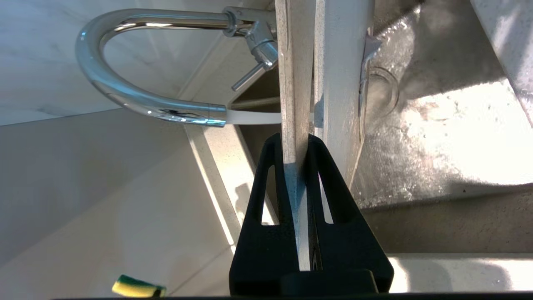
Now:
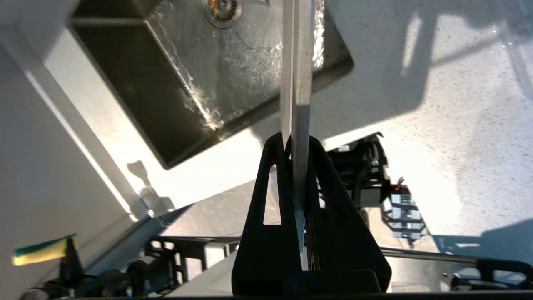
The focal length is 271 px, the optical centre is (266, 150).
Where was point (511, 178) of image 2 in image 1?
out of view
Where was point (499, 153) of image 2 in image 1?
out of view
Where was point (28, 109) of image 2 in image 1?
[184, 169]
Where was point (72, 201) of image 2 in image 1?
[201, 259]
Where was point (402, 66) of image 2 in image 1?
out of view
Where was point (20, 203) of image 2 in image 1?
[165, 256]
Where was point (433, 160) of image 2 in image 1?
out of view
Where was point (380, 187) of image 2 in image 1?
out of view
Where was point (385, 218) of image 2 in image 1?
out of view
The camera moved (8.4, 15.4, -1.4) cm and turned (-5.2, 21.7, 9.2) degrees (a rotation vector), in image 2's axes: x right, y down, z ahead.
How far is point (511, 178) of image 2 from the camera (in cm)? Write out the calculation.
Match in image 1: out of view, so can't triangulate
Depth by eye ≈ 36.3 cm
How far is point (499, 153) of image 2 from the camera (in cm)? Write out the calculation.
Match in image 1: out of view, so can't triangulate
Depth by eye ≈ 35.7 cm
